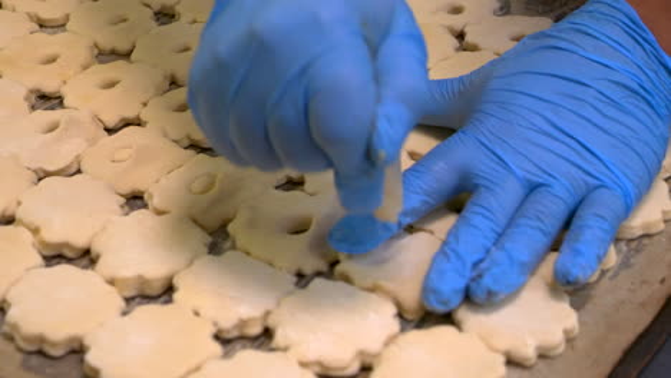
Which is further off, the flower-shaped dough cutout at pixel (208, 191) or the point at (389, 70)?
1. the point at (389, 70) 2. the flower-shaped dough cutout at pixel (208, 191)
Answer: 2
What's the depth to the point at (601, 72)?
1. 0.137 m 2. 1.088 m 3. 0.545 m 4. 0.273 m
Answer: 3
What's the distance from my viewpoint to the point at (565, 305)?
1. 0.481 m 2. 0.226 m
Answer: 1
Checking: how far is the point at (55, 317) from my camera right now?
1. 0.286 m 2. 0.101 m 3. 0.481 m 4. 0.170 m
Answer: 3
I need the actual distance from the point at (601, 72) to the flower-shaped dough cutout at pixel (208, 191), not the on-screen one.
1. 0.189 m 2. 0.124 m
Answer: 1
